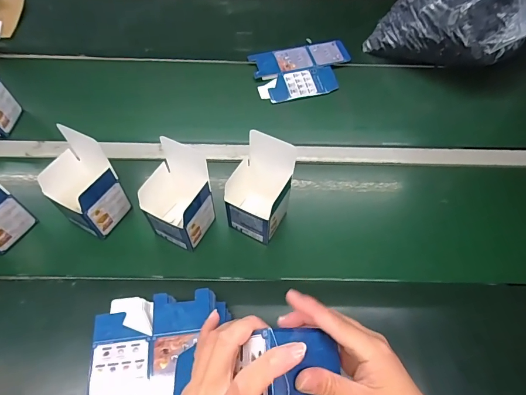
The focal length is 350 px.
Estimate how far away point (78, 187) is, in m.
0.547
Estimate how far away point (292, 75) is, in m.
0.821
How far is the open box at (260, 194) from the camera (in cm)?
57.8
